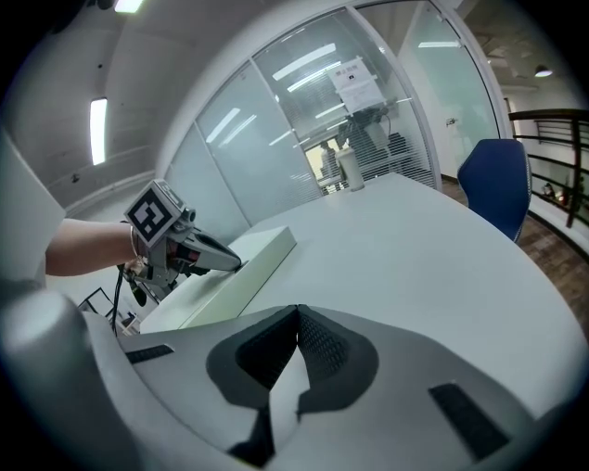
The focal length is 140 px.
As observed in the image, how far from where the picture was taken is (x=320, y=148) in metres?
1.117

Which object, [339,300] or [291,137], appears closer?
[339,300]

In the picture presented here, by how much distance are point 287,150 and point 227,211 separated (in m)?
1.217

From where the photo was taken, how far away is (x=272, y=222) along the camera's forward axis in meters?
0.807

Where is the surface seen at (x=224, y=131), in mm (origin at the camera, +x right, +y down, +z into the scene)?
(-805, -1207, 1307)

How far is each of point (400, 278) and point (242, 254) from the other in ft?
0.939

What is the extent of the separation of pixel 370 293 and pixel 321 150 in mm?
1291

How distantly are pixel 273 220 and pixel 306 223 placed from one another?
1.458 feet

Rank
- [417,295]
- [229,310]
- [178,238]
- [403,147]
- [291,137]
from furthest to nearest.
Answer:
[291,137]
[403,147]
[229,310]
[178,238]
[417,295]

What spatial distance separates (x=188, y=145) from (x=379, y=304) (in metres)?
2.595

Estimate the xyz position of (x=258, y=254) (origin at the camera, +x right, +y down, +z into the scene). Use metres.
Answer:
(-0.069, 0.036, 0.260)

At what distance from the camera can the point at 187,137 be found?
150.3 centimetres

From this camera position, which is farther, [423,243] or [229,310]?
[229,310]

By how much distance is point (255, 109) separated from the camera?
1096mm

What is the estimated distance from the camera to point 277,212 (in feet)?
5.289

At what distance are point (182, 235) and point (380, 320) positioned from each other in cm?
26.7

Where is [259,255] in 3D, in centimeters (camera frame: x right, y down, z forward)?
(-6.7, 3.8, 26.1)

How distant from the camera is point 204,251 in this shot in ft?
0.633

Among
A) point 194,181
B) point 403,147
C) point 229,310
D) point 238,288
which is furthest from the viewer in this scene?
point 194,181

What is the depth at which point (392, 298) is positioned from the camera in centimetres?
11.7

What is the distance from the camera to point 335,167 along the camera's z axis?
115.8 centimetres

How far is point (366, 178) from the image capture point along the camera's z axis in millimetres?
1106

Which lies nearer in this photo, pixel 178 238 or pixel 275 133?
pixel 178 238
